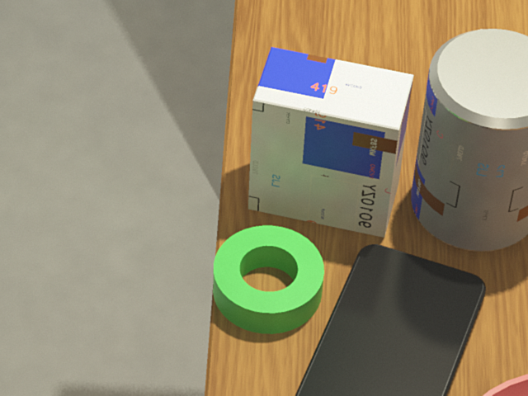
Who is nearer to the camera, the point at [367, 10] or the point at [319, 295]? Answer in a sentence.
The point at [319, 295] is closer.
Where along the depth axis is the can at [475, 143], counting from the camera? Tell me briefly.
Approximately 38.5 in.
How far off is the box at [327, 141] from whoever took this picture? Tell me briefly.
39.5 in or so.
